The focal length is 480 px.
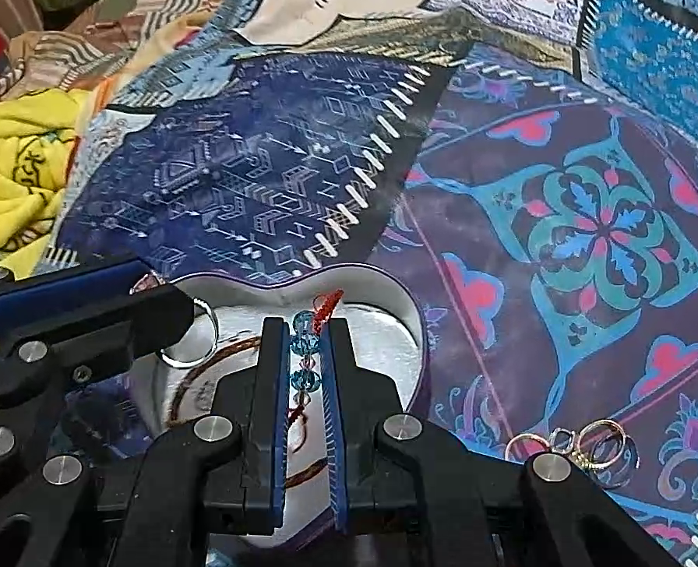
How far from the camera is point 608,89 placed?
286 millimetres

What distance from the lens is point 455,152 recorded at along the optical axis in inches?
8.55

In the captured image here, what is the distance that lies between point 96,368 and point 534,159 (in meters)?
0.196

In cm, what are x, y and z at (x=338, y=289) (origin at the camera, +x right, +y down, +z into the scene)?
(-0.4, 0.2, 17.2)

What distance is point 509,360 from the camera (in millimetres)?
180

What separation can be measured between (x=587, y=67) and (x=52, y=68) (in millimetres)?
822

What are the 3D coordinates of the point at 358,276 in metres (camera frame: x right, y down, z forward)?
(0.003, -0.003, 0.170)

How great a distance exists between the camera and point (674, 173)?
20.2cm

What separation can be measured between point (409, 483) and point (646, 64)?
19.74 inches

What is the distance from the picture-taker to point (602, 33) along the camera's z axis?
0.406 meters

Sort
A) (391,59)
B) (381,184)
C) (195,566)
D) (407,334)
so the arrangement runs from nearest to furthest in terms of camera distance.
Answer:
(195,566) → (407,334) → (381,184) → (391,59)

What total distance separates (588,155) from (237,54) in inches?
9.94

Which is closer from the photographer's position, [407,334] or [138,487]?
[138,487]

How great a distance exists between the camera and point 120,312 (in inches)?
4.40

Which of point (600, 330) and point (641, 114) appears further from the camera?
point (641, 114)

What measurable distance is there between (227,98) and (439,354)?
194 mm

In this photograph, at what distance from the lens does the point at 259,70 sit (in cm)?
28.6

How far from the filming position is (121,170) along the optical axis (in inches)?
10.90

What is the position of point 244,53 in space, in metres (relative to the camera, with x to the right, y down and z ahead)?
(-0.075, -0.167, 0.316)

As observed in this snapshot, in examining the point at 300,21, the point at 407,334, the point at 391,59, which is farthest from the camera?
the point at 300,21

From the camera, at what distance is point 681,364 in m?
0.165

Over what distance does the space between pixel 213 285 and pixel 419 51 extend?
0.195 m

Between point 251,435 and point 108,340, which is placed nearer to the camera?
point 251,435
